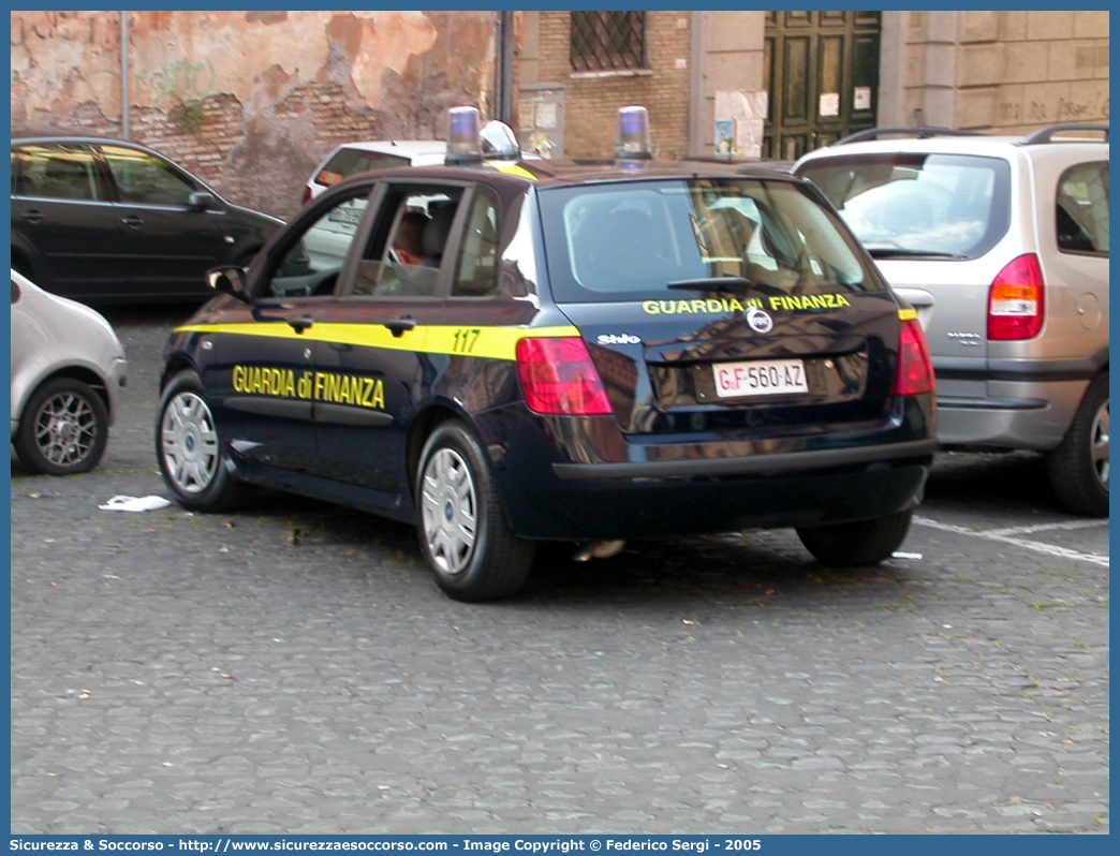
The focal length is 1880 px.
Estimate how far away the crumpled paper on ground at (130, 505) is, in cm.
890.6
